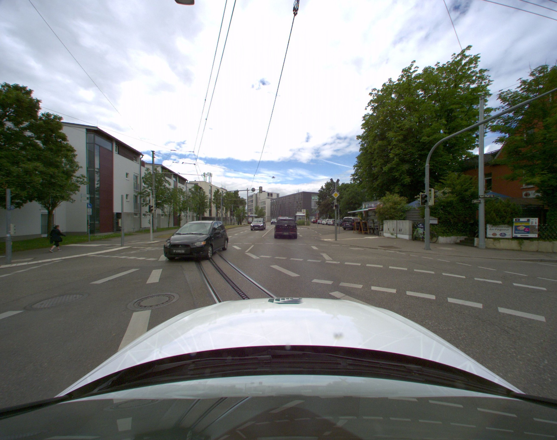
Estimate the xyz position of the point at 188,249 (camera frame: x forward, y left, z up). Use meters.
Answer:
(7.93, 3.59, -1.17)

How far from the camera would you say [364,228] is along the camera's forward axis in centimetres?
1962

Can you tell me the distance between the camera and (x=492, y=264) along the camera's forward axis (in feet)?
25.4

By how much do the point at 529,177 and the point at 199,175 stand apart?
101ft

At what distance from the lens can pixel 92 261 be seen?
28.6 feet

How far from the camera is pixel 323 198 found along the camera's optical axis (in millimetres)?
63946

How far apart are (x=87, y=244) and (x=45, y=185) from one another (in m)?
5.48

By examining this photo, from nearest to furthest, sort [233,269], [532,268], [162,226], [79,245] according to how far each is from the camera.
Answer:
[233,269] < [532,268] < [79,245] < [162,226]

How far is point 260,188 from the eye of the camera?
31.6 meters

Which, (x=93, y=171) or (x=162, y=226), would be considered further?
(x=162, y=226)

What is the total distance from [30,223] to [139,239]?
27.6 ft

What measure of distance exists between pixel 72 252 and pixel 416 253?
19.1 m

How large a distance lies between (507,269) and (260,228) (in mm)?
24671

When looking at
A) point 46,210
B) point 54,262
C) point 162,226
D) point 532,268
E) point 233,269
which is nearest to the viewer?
point 233,269

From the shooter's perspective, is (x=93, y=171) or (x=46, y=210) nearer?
(x=46, y=210)

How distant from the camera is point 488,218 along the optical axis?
472 inches

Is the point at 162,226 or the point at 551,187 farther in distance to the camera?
the point at 162,226

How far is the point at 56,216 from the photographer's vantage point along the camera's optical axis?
20.0 metres

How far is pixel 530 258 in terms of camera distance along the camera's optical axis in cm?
932

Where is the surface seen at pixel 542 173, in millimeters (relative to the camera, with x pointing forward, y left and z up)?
(12101, -15099, 2573)

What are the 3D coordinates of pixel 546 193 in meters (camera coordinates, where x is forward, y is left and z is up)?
(12.01, -15.24, 1.42)

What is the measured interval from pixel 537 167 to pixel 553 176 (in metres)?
1.17

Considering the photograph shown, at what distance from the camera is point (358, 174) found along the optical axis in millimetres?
29085
